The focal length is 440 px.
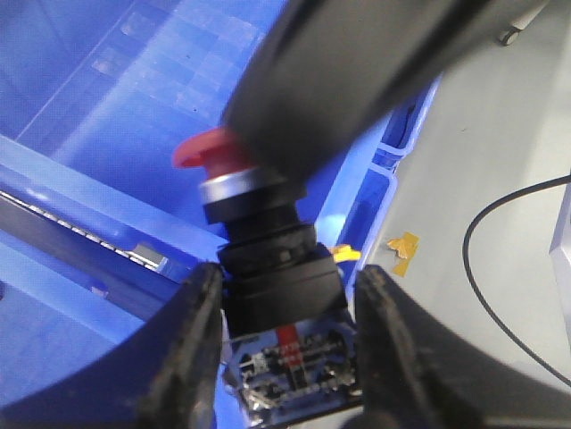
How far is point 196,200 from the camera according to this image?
421 millimetres

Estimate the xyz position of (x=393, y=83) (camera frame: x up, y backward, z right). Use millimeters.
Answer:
(21, -85, 21)

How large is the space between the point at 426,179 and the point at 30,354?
1288 millimetres

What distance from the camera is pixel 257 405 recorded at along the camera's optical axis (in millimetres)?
117

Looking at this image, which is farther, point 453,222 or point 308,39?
point 453,222

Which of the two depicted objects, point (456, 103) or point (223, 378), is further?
point (456, 103)

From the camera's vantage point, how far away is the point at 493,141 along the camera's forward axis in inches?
58.77

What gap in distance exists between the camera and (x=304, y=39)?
82mm

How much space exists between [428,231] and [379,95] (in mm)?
1345

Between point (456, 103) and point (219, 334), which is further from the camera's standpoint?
point (456, 103)

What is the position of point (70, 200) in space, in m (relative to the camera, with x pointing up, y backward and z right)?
(-0.003, -0.246, -0.120)

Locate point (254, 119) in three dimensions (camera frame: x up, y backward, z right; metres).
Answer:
(0.017, -0.100, -0.007)

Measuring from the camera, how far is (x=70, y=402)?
6.2cm

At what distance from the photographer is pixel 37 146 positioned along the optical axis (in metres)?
0.439

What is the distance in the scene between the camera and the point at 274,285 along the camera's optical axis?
0.382ft

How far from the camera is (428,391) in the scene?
73mm

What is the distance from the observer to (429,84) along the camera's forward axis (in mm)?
91

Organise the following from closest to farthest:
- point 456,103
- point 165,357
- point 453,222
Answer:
point 165,357 → point 453,222 → point 456,103

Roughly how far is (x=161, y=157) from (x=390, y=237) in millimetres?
1037

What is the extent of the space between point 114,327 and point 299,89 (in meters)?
0.172

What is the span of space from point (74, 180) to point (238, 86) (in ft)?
0.586

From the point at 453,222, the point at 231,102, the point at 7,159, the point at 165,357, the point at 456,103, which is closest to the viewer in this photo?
the point at 165,357

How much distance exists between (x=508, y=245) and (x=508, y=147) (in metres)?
0.353
